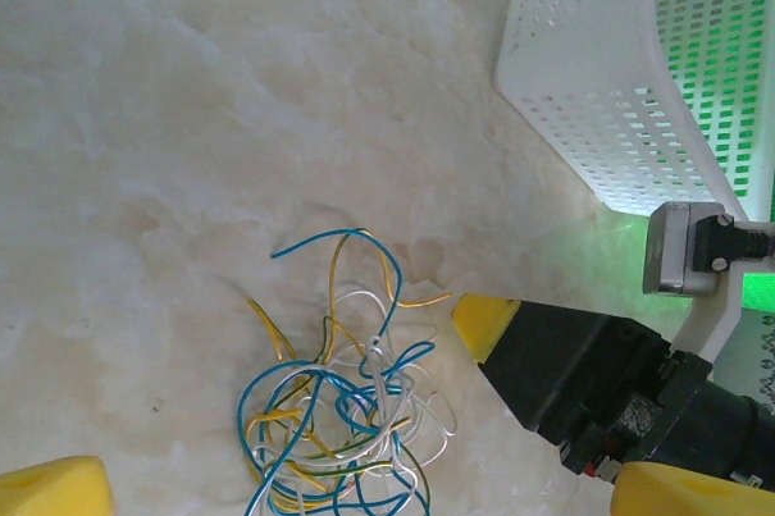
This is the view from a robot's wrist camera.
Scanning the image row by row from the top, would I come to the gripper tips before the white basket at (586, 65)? No.
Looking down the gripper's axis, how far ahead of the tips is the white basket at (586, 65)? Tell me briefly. About 21.7 centimeters along the axis.
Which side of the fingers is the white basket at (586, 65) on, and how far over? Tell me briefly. Maybe 11.6 centimeters to the right.
